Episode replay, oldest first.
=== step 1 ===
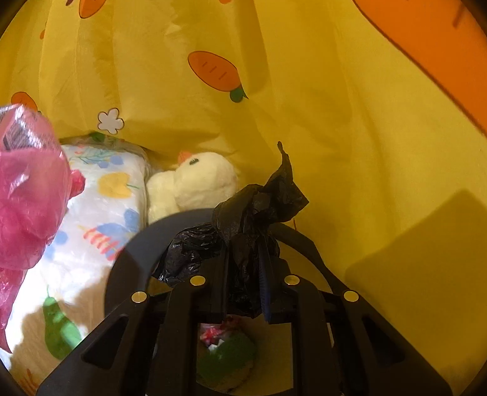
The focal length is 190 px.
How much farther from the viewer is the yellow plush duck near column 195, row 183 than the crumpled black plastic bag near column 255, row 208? 211mm
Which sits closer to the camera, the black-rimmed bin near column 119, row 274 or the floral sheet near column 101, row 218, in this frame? The black-rimmed bin
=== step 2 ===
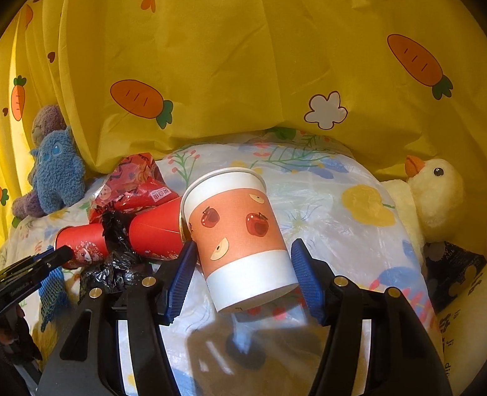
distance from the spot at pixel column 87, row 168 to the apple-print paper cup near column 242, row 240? 467mm
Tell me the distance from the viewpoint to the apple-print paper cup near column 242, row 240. 100mm
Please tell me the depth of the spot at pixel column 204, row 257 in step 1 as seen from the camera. 115mm
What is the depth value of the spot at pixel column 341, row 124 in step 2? 253mm
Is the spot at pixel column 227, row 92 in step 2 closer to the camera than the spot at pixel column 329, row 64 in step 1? No
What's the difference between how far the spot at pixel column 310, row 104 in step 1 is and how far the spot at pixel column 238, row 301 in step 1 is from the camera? 70mm
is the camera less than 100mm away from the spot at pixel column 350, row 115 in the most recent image No
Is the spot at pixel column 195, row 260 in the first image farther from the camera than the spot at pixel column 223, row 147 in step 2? No
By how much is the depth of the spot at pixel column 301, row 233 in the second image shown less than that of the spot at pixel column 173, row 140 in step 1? 231mm
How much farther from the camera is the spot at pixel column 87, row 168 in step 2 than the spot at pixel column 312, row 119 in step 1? 185mm
